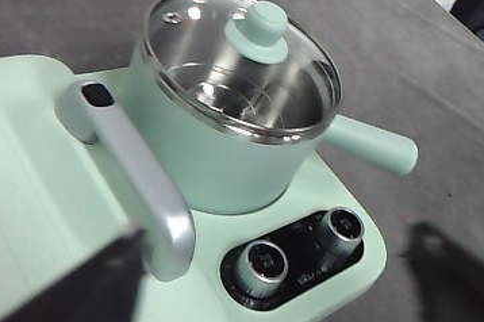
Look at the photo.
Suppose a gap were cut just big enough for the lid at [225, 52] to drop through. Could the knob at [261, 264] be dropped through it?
yes

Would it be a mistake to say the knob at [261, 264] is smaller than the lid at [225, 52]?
no

